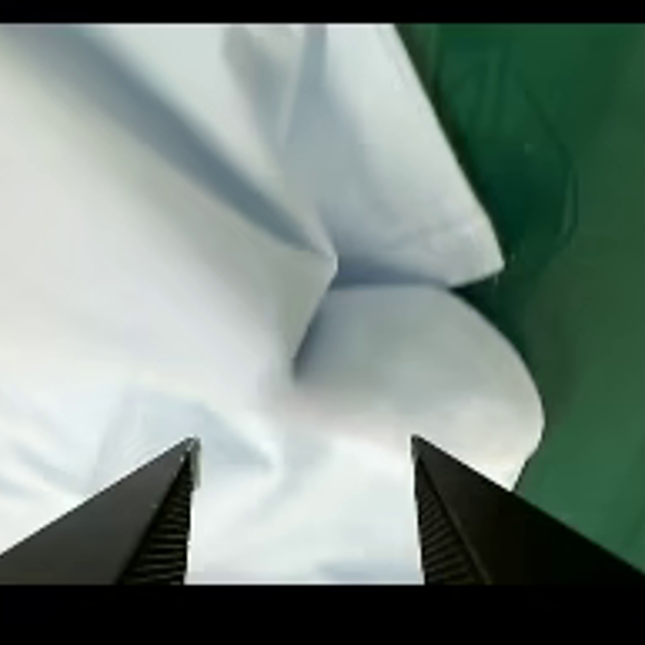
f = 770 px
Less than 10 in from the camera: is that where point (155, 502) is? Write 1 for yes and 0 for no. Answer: 1
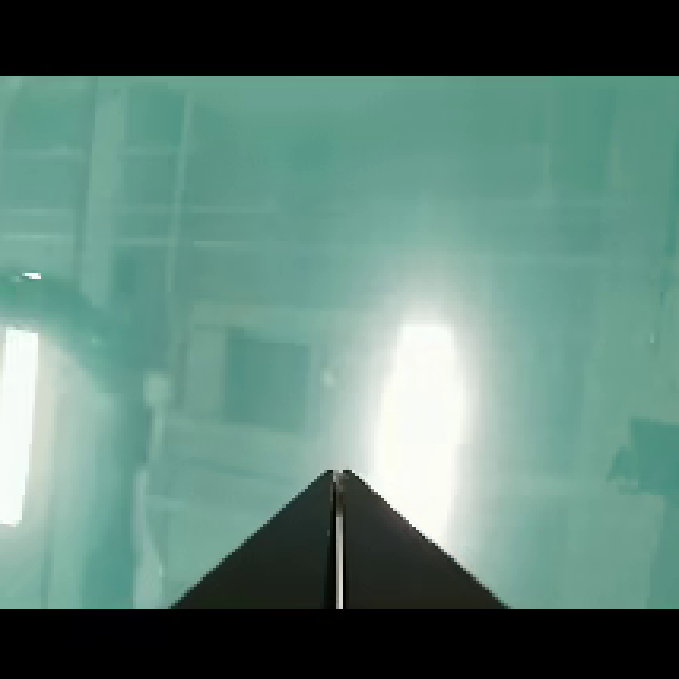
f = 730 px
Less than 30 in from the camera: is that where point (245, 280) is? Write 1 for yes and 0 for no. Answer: 1
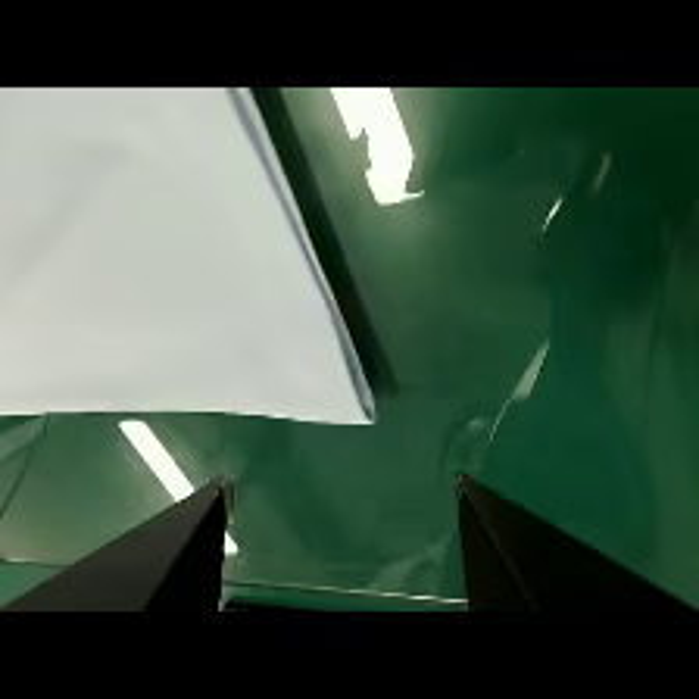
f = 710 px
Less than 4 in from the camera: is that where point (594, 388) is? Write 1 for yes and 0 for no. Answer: 0
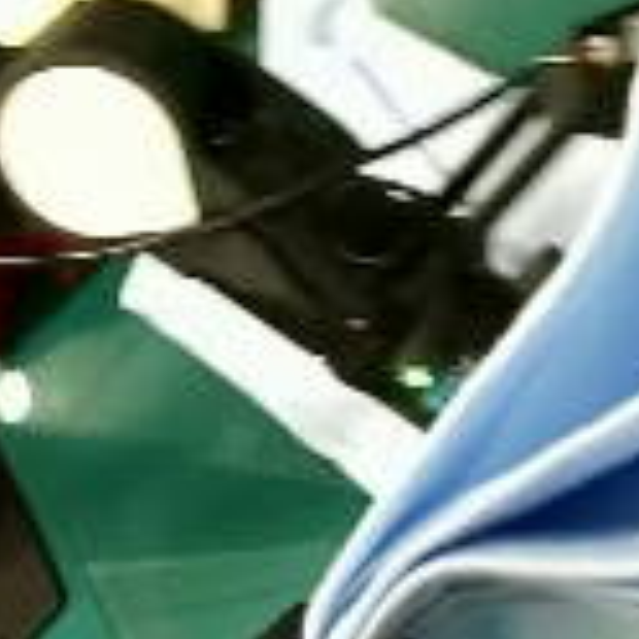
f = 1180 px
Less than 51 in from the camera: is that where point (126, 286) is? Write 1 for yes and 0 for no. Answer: 1
